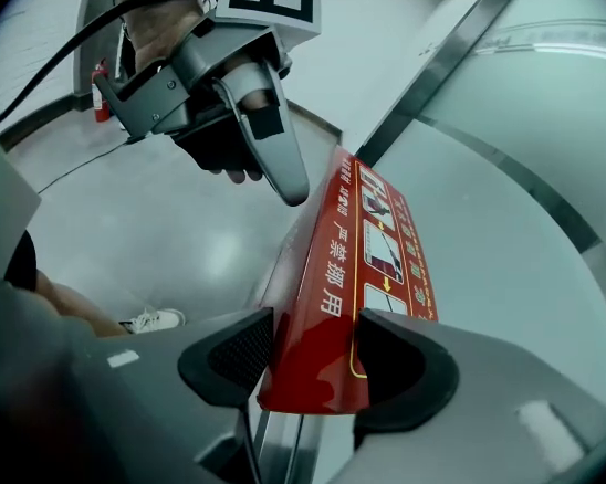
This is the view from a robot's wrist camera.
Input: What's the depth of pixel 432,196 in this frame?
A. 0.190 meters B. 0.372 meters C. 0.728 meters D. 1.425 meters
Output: B. 0.372 meters
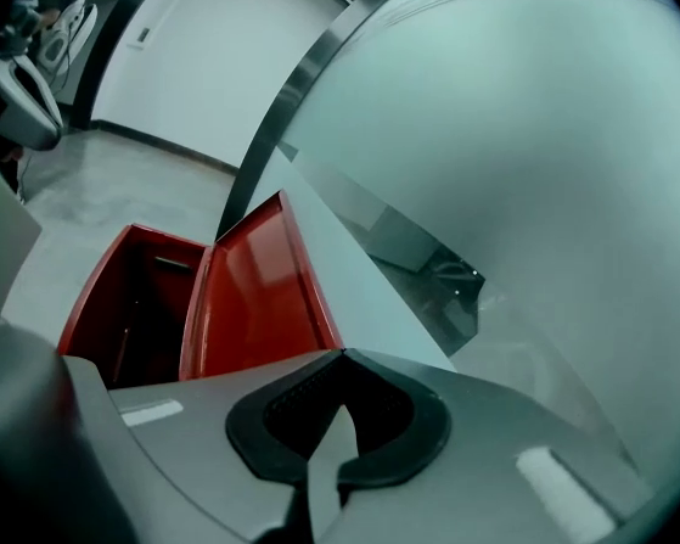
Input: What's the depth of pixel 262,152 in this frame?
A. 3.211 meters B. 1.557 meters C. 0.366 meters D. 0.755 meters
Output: D. 0.755 meters
